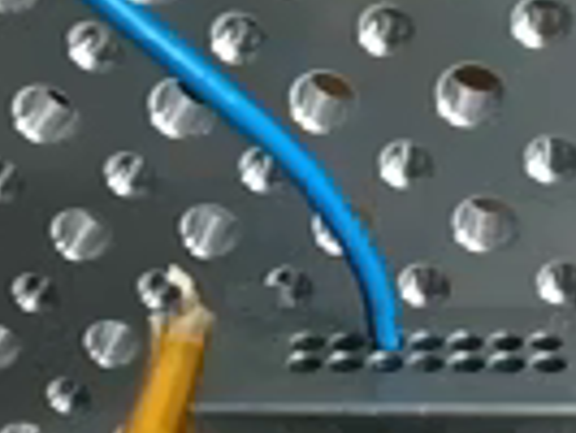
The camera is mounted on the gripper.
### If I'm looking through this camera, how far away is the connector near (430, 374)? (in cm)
11.6 cm

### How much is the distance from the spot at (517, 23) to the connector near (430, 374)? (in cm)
6.3 cm

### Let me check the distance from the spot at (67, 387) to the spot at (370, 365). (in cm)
10.9 cm

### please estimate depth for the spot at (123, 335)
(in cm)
20.8 cm

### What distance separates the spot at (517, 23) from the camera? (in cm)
16.3 cm

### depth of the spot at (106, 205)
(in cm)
19.2 cm

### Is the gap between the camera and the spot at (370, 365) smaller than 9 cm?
no

